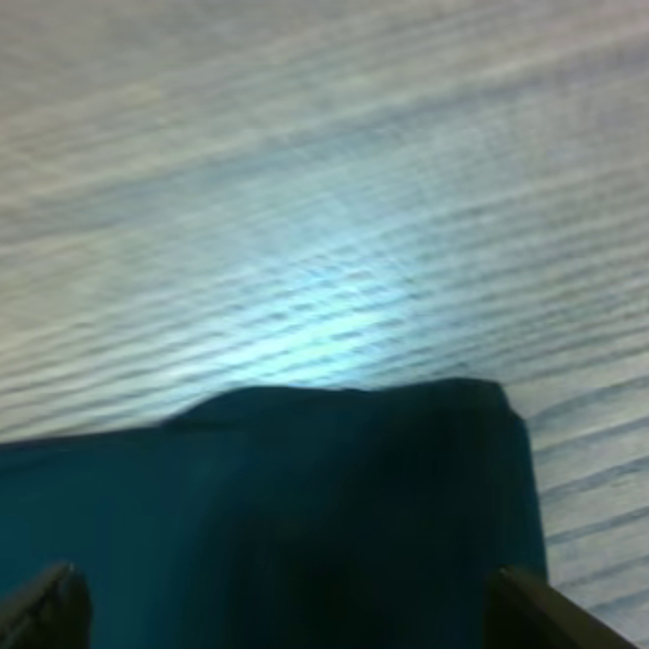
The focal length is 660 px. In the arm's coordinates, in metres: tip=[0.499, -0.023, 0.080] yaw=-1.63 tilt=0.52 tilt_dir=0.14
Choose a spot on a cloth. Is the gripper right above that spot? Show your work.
Cloth: pixel (285, 527)
Going straight down, the gripper lands at: (317, 514)
Gap right in the picture ≈ -0.009 m
Gap up in the picture ≈ -0.004 m
Picture right, in the arm's axes = (cos(yaw), sin(yaw)) = (cos(-1.63), sin(-1.63)) = (-0.059, -0.998)
Picture up, in the arm's axes = (-sin(yaw), cos(yaw)) = (0.998, -0.059)
Move = gap right · picture right + gap up · picture up = -0.009 · (-0.059, -0.998) + (-0.004) · (0.998, -0.059) = (-0.003, 0.009) m
Goal = tip + move = (0.499, -0.023) + (-0.003, 0.009) = (0.496, -0.014) m
Length of the move = √((-0.003)² + 0.009²) = 0.009 m
Lined up (within 0.02 m)? 0.009 < 0.02, so yes
